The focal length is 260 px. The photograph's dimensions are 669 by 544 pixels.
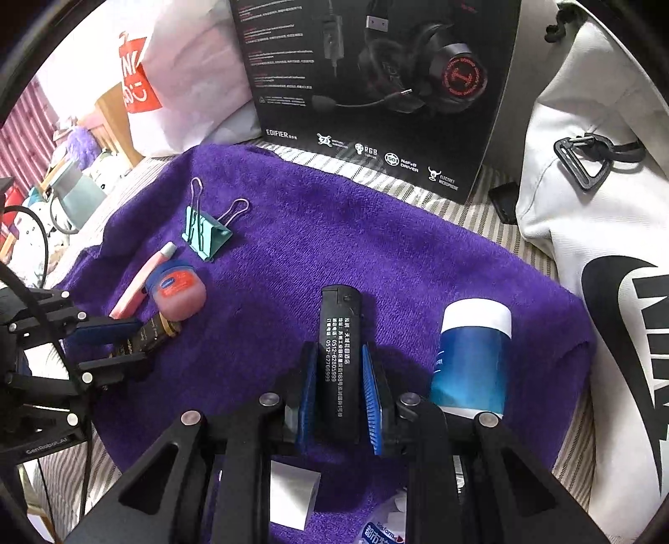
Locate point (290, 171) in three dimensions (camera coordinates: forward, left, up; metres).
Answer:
(0.153, 0.032, 0.073)

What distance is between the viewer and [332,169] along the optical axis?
204mm

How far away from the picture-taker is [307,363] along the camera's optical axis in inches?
3.94

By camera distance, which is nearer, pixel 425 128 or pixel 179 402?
pixel 179 402

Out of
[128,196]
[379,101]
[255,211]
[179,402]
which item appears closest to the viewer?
[179,402]

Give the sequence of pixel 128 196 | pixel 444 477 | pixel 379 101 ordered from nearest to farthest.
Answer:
pixel 444 477
pixel 379 101
pixel 128 196

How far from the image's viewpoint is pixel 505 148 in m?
0.161

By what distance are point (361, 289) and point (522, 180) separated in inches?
5.37

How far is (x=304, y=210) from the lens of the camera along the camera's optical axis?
162 millimetres

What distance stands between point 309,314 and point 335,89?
0.159m

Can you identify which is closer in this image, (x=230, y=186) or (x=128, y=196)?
(x=230, y=186)

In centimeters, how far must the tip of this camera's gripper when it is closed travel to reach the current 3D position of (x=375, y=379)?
4.1

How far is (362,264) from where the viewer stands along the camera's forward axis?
149 mm

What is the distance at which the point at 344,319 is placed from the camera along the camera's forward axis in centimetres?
12.5

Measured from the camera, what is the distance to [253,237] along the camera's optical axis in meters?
0.166

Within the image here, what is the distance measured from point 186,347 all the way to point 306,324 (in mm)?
77

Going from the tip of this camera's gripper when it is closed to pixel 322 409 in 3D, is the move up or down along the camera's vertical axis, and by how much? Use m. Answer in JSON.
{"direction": "down", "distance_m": 0.020}

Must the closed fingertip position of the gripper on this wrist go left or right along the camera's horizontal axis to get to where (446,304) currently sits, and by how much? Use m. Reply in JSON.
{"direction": "right", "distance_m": 0.057}

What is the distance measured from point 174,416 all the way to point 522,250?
256 mm

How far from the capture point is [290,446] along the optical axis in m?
0.064

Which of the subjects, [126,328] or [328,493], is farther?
[126,328]

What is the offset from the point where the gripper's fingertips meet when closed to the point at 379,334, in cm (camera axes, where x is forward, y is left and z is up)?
(0.1, -2.0, 1.1)

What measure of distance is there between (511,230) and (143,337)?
27.2 centimetres

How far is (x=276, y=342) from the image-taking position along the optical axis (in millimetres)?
132

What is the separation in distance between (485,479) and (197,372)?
0.145 meters

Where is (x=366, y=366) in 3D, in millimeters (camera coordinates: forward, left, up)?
(103, -11, -34)

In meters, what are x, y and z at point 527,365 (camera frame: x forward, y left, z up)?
(0.103, -0.097, -0.042)
